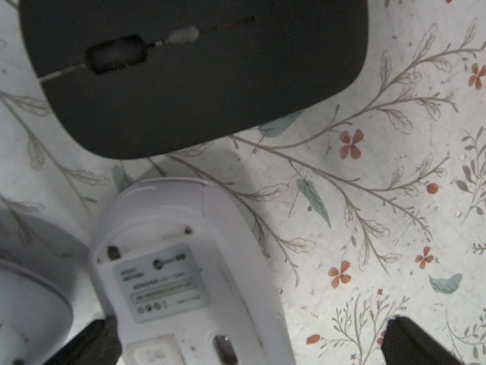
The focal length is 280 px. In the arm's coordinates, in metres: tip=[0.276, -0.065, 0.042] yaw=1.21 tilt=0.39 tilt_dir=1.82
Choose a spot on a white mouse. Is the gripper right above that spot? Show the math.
White mouse: pixel (188, 295)
Spot straight below the gripper: (247, 331)
Error right in the image: about -0.018 m
Error up in the image: about 0.016 m
Image right, in the arm's axes = (cos(yaw), sin(yaw)) = (cos(1.21), sin(1.21)) = (0.353, 0.936)
Image up, in the arm's axes = (-sin(yaw), cos(yaw)) = (-0.936, 0.353)
Move = error right * image right + error up * image up = -0.018 * (0.353, 0.936) + 0.016 * (-0.936, 0.353) = (-0.021, -0.011) m
New position = tip + move = (0.276, -0.065) + (-0.021, -0.011) = (0.255, -0.076) m
Distance to move = sqrt((-0.021)^2 + (-0.011)^2) = 0.024 m
Lined up (within 0.02 m)? 0.024 >= 0.02, so no
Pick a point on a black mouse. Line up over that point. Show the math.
Black mouse: pixel (193, 36)
Spot straight below the gripper: (247, 331)
Error right in the image: about -0.012 m
Error up in the image: about 0.088 m
Image right, in the arm's axes = (cos(yaw), sin(yaw)) = (cos(1.21), sin(1.21)) = (0.353, 0.936)
Image up, in the arm's axes = (-sin(yaw), cos(yaw)) = (-0.936, 0.353)
Move = error right * image right + error up * image up = -0.012 * (0.353, 0.936) + 0.088 * (-0.936, 0.353) = (-0.087, 0.020) m
New position = tip + move = (0.276, -0.065) + (-0.087, 0.020) = (0.189, -0.045) m
Distance to move = sqrt((-0.087)^2 + 0.020^2) = 0.089 m
Lined up before the move (within 0.02 m)? 0.089 >= 0.02, so no
